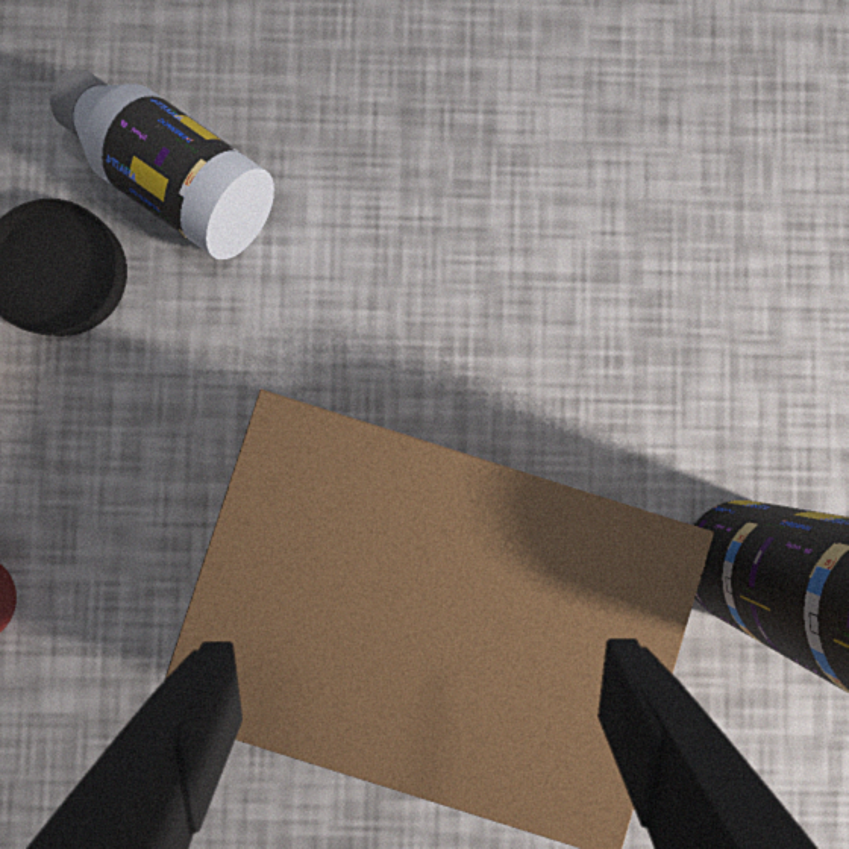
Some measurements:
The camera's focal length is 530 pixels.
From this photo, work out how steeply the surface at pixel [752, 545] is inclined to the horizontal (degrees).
About 90 degrees
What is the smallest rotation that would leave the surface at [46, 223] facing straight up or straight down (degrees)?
About 0 degrees
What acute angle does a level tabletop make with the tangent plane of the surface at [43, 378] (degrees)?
About 0 degrees
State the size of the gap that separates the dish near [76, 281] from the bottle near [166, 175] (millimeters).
About 19 mm
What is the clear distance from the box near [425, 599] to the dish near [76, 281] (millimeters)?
About 108 mm
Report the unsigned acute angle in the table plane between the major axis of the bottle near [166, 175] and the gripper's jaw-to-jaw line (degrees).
About 35 degrees
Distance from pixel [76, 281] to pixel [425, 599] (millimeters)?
About 249 mm
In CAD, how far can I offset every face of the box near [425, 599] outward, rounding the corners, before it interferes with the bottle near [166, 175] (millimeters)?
About 79 mm
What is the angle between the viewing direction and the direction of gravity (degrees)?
About 2 degrees
